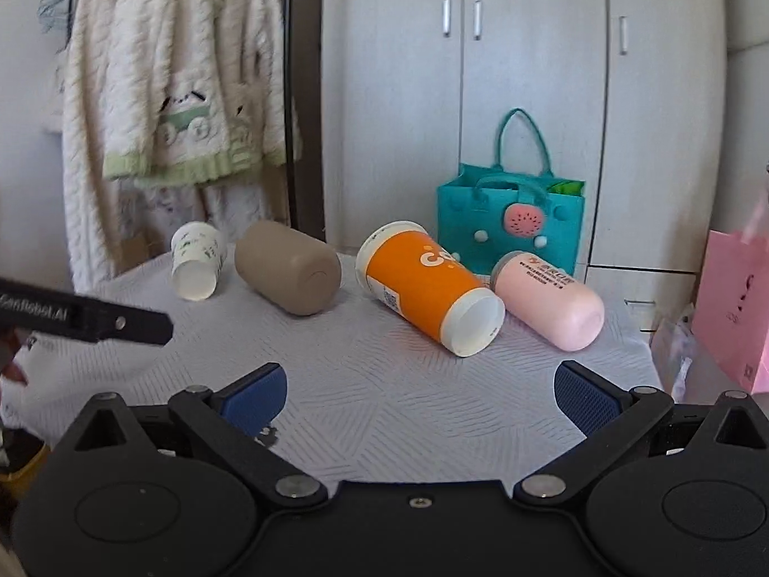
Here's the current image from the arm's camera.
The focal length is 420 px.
Would you be wrong to say the white cup at pixel (x=197, y=243) is in neither the centre nor the left of the picture?
=> yes
If you cropped inward from the right edge of this photo, which would be cut off first, the pink cup at pixel (x=536, y=291) or the white cup at pixel (x=197, y=243)?
=> the pink cup
Should the operator aim the camera further left or right to push the pink cup at pixel (x=536, y=291) out of the frame sooner?
=> left
